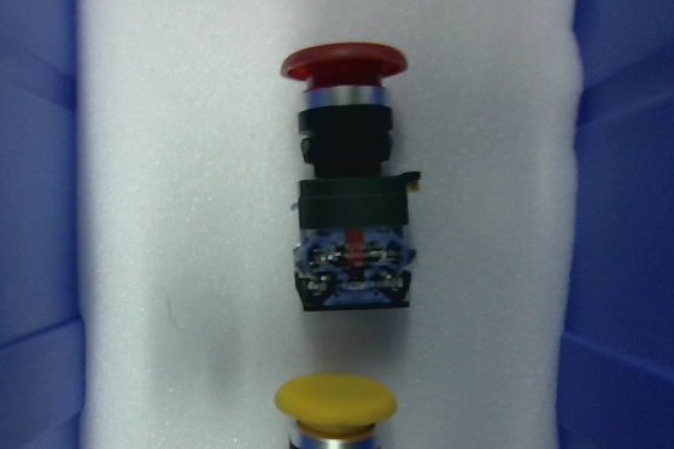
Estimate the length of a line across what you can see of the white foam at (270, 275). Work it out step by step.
Actual span ~ 16.8 cm
Edge pixels: (82, 275), (567, 275)
Span in the image = 567 - 82 = 485 px
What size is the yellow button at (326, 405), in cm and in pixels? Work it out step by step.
Actual span ~ 3.8 cm
Edge pixels: (277, 405), (396, 405)
Span in the image = 396 - 277 = 119 px
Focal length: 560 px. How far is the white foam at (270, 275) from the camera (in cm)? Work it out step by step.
Distance = focal length * actual span / span in the image = 560 * 16.8 / 485 = 19.4 cm
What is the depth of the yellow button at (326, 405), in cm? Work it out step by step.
Distance = focal length * actual span / span in the image = 560 * 3.8 / 119 = 17.9 cm
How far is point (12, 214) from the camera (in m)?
0.156
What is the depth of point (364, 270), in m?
0.166
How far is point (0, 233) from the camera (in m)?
0.150
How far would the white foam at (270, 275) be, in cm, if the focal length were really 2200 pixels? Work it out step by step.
Distance = focal length * actual span / span in the image = 2200 * 16.8 / 485 = 76.2 cm
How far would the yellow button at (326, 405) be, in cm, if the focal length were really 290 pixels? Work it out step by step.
Distance = focal length * actual span / span in the image = 290 * 3.8 / 119 = 9.3 cm
